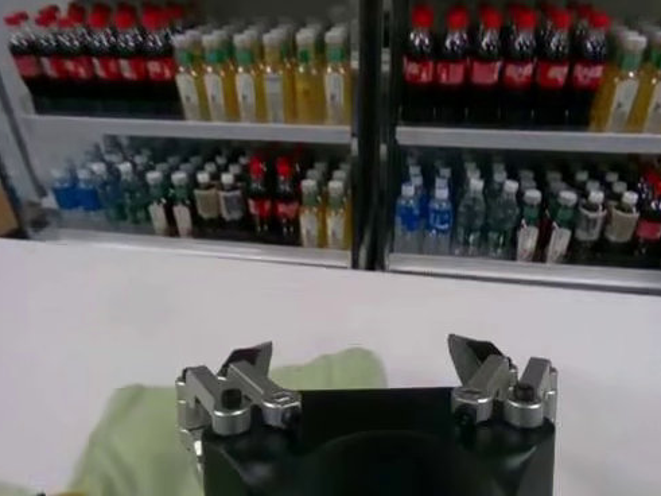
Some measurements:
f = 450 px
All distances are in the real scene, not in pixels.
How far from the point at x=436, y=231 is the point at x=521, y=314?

0.803 m.

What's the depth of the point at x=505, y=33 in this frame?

0.950 m.

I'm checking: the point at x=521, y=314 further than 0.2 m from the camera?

Yes.

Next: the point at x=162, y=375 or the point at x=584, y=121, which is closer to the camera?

The point at x=162, y=375.

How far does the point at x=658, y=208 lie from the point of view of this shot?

0.994 m.

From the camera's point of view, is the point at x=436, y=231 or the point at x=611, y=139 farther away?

The point at x=436, y=231.

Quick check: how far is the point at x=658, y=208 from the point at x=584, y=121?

0.270 m.

